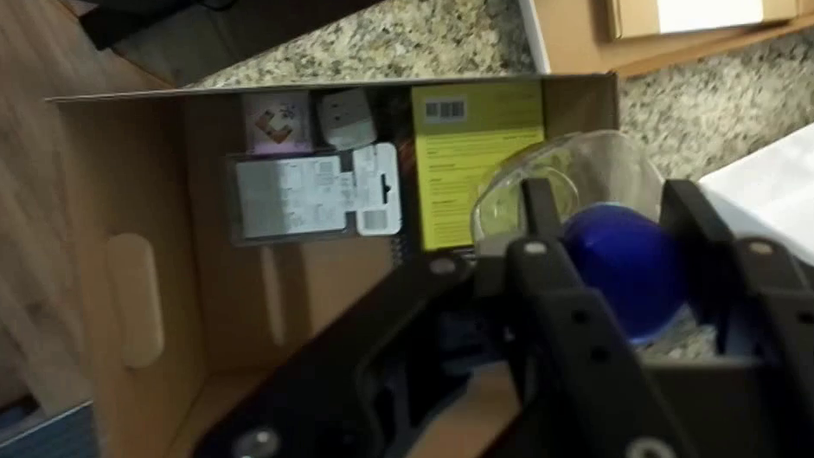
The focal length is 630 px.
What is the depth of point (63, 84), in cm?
142.5
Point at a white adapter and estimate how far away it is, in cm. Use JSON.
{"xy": [346, 122], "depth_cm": 63.7}
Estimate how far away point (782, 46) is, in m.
0.786
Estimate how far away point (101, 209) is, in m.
0.456
